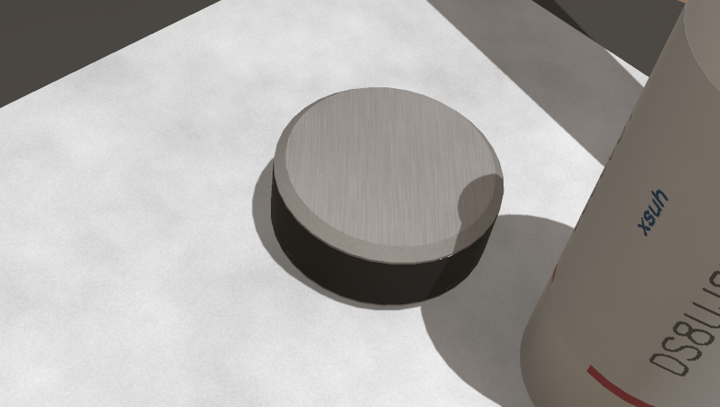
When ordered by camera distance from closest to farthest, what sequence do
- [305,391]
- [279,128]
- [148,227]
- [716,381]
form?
[716,381] → [305,391] → [148,227] → [279,128]

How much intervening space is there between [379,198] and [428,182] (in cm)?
2.0

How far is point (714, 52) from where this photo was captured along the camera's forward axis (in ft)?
0.636

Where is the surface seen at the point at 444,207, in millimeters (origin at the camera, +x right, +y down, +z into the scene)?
(30, 1, 316)

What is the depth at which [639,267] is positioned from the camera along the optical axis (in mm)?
237

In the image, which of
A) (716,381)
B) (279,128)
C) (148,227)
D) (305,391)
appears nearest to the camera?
(716,381)

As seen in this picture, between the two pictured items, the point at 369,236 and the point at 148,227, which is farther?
the point at 148,227

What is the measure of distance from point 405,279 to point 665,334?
9.6cm

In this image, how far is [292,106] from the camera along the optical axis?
38.8 centimetres

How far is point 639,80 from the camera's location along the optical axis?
0.426m

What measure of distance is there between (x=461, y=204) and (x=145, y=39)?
17.4cm

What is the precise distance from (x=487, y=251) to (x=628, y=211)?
11.8 cm

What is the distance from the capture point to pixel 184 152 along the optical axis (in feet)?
1.195

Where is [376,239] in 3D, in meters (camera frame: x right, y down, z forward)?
(0.006, 0.012, 0.303)

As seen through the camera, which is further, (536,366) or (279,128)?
(279,128)

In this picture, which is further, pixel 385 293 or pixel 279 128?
pixel 279 128

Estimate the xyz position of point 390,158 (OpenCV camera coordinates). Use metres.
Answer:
(0.011, -0.017, 0.328)

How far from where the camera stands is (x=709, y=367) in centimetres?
24.4

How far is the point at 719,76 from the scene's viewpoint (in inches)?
7.62

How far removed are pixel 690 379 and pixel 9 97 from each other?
0.928ft

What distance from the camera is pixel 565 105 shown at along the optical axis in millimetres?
409

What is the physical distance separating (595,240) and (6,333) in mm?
195

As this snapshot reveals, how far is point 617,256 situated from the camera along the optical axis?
0.800 feet
